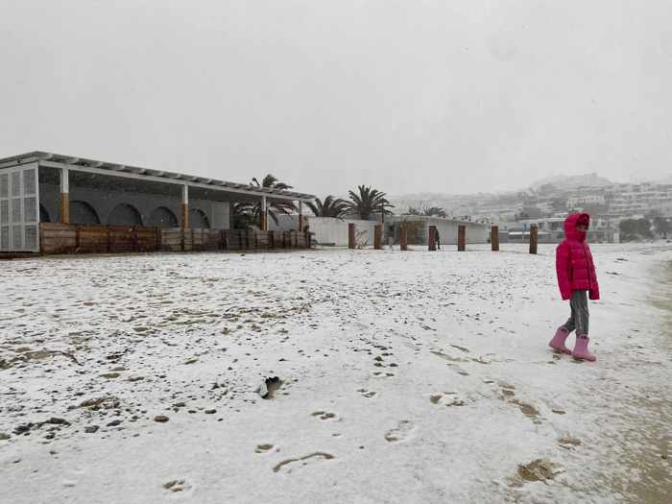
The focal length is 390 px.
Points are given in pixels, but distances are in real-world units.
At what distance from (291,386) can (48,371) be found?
162cm

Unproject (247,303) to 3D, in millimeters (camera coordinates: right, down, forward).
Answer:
(-1109, 647, 4902)

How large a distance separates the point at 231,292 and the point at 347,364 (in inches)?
123

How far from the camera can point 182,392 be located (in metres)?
2.38

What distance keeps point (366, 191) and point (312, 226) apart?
7167 millimetres

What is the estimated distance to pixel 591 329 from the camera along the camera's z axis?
4.41 meters

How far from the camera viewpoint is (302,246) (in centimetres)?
2178

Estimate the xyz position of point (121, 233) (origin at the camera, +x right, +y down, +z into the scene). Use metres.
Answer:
(-7.67, -0.65, 14.05)

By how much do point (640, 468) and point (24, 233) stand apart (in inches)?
637

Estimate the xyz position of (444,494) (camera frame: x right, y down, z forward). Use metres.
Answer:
(0.42, 0.93, 1.51)

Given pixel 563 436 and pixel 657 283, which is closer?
pixel 563 436

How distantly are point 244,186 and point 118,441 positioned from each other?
1797 centimetres

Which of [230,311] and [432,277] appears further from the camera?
[432,277]

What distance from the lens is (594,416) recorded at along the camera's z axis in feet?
7.39

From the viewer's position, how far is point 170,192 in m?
19.9

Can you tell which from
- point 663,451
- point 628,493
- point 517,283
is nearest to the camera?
point 628,493

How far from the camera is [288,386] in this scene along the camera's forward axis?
2.56 meters

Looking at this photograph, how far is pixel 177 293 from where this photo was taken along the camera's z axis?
543 centimetres

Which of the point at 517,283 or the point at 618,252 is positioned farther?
the point at 618,252

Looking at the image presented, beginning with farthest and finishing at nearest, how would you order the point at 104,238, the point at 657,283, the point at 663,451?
the point at 104,238, the point at 657,283, the point at 663,451

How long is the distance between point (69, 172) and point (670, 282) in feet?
61.7

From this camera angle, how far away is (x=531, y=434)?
2.01 meters

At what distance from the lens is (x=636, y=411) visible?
2342mm
